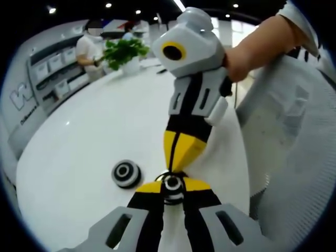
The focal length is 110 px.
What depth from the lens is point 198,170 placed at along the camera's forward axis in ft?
0.483

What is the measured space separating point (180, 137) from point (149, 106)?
0.201m

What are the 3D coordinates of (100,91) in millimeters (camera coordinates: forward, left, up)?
(529, 403, 216)

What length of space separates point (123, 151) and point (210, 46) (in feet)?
0.666

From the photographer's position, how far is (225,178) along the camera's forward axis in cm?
13.1

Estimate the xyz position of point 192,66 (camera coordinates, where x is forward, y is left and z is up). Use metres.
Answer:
(0.115, -0.026, 0.074)

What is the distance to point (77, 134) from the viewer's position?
243mm

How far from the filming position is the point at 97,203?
11.0 cm

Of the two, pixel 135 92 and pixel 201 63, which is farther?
pixel 135 92

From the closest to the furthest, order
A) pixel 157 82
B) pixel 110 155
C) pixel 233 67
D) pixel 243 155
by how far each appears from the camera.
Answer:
pixel 233 67 → pixel 243 155 → pixel 110 155 → pixel 157 82

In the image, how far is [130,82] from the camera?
533 mm

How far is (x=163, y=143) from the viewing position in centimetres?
19.2

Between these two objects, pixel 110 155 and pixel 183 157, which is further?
pixel 110 155

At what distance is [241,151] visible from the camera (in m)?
0.158

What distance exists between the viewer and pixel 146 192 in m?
0.080

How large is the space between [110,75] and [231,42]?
4851 millimetres
